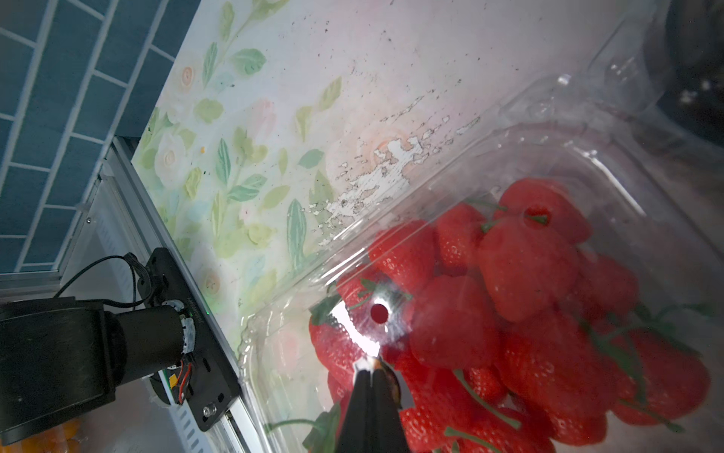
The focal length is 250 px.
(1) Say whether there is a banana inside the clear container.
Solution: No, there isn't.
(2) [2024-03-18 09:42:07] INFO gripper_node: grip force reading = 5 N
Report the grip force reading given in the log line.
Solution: The grip force reading is 5 N.
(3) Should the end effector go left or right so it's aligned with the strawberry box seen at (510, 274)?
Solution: right
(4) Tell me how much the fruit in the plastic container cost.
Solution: The photo doesn't show a price, so I can't tell what it cost.
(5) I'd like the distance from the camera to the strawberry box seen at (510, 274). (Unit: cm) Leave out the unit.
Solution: 10.9
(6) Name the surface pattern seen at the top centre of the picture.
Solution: A faded floral print with leaves.
